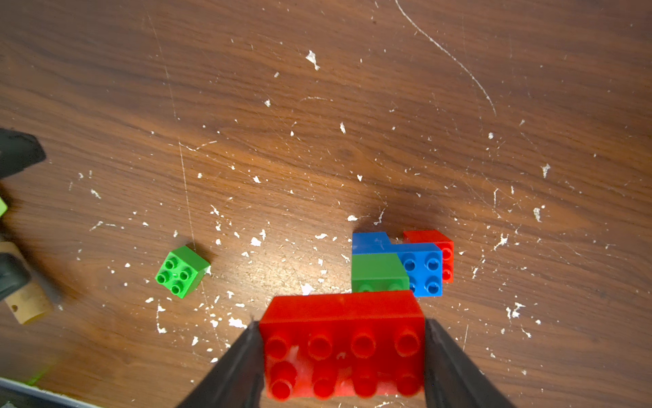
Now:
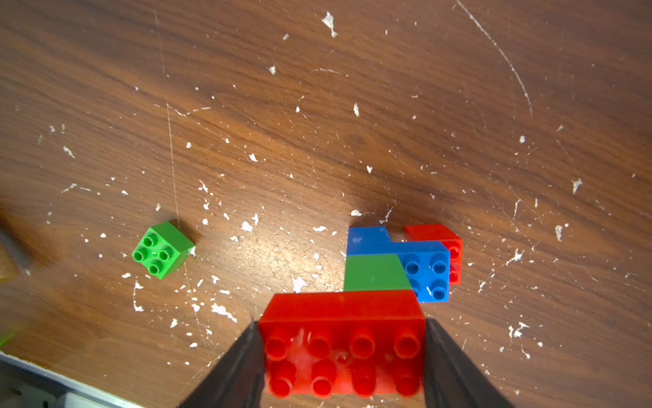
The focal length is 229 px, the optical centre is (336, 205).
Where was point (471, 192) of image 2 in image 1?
[452, 188]
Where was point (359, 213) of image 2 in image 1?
[354, 218]
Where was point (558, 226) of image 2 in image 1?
[536, 209]
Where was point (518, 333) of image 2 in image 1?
[515, 313]
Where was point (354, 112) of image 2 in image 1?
[340, 129]
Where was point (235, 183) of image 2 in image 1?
[242, 203]
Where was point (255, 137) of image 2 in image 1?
[257, 161]
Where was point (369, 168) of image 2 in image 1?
[359, 177]
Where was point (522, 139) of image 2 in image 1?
[490, 135]
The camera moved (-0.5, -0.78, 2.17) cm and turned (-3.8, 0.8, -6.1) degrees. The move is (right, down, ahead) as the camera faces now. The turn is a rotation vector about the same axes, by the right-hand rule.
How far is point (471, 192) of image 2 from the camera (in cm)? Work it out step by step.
Same point in image 1: (452, 188)
Lens distortion: small
Corrected for the turn = (452, 188) rotated by (3.8, -0.8, 6.1) degrees = (451, 185)
Parallax in x = 451 - 471 = -20 px
Pixels from centre = 451 - 336 = 115 px
Depth = (focal length * move right - pixels from centre * move ahead) / parallax = (229 * (-0.5) - 115 * 2.17) / (-20) = (-114.5 - 249.55) / (-20) = -364.05 / (-20) = 18.2 cm
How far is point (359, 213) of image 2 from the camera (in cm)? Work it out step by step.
Same point in image 1: (354, 218)
Lens distortion: small
Corrected for the turn = (354, 218) rotated by (3.8, -0.8, 6.1) degrees = (350, 204)
Parallax in x = 350 - 359 = -9 px, too small to triangulate
Estimated depth ≈ 19.3 cm
